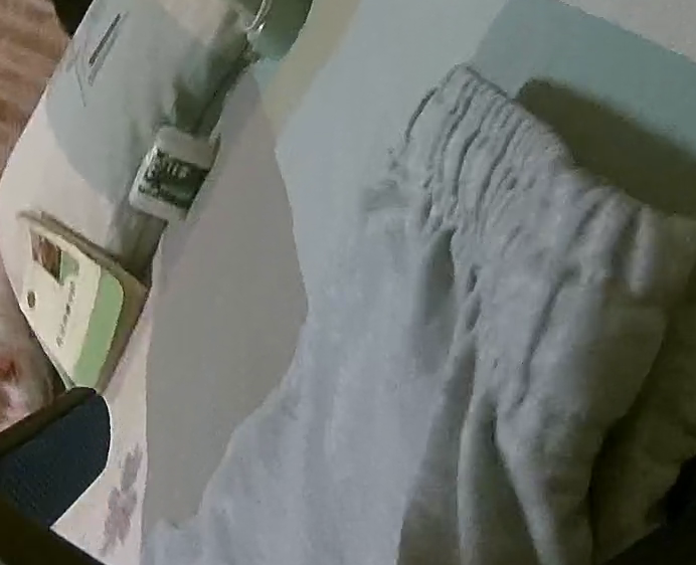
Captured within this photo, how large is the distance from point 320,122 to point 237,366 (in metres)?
0.154

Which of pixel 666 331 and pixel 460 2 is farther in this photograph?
pixel 460 2

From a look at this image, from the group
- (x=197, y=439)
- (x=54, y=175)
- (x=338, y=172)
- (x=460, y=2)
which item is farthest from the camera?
(x=54, y=175)

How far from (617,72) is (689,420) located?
125 mm

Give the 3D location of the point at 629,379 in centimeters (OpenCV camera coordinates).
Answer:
(3.8, 1.4, 9.6)

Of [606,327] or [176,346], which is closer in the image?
[606,327]

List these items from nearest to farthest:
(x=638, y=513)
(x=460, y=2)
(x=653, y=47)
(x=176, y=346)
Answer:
(x=638, y=513) → (x=653, y=47) → (x=460, y=2) → (x=176, y=346)

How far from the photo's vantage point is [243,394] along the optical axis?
38.7 cm

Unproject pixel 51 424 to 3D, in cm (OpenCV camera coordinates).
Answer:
(-4.7, 2.3, 11.2)

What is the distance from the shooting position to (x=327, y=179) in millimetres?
393

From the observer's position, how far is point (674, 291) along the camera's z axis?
0.095 metres

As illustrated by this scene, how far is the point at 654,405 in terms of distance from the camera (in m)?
0.098

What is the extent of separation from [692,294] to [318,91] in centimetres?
41.0

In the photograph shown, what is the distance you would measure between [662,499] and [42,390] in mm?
1204

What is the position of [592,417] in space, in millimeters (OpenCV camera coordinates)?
(33, 19, 96)

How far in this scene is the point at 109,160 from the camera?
33.18 inches

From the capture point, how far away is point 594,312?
0.098m

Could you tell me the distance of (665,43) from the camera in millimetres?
174

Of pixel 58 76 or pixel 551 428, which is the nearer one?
pixel 551 428

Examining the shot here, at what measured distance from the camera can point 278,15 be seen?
0.628m

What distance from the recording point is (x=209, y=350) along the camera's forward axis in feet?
1.580

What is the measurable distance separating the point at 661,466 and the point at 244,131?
0.583m

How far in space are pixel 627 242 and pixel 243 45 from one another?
2.290ft
